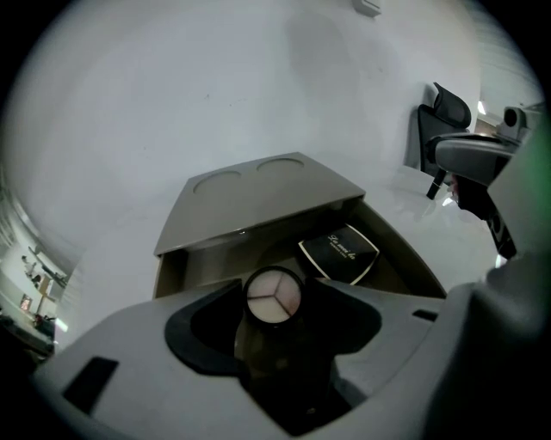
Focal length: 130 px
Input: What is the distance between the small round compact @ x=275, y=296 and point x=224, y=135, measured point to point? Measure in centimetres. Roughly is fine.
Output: 39
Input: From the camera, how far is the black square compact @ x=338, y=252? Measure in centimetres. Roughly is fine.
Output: 11
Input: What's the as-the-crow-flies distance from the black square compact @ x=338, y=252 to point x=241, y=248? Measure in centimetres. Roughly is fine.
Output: 10
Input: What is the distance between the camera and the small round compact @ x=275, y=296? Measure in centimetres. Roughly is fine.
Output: 8
